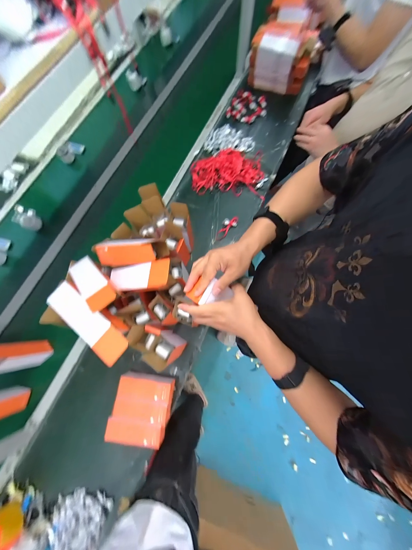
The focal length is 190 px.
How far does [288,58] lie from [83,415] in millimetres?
1667

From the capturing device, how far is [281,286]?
365 mm

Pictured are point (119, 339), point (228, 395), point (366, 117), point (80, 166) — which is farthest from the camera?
point (228, 395)

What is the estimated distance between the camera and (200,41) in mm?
1020

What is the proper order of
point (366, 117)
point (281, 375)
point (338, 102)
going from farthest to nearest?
point (338, 102) → point (366, 117) → point (281, 375)

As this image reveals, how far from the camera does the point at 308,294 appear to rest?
29.9 centimetres

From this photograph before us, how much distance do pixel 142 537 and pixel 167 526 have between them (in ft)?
0.207

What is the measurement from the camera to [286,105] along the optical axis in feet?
3.129

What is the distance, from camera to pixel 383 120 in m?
0.497

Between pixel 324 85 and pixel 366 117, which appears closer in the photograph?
pixel 366 117

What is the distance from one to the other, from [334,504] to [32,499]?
5.700 ft

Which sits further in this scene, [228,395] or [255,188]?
[228,395]

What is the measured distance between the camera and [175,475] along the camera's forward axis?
601 millimetres

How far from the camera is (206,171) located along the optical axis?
886 mm

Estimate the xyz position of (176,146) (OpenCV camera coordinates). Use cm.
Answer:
(-25.7, -112.1, 161.9)

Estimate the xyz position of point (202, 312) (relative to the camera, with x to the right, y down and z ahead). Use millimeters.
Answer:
(-7, 75, 372)

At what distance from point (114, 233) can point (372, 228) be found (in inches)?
23.92

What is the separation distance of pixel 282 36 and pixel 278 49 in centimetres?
3.8

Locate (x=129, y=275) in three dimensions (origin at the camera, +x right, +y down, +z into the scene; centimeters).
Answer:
(-20.8, 0.2, 50.3)

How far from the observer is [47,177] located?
3.294ft

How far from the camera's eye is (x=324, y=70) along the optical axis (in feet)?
2.452

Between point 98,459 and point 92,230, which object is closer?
point 98,459

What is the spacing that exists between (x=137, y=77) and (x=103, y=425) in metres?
1.704
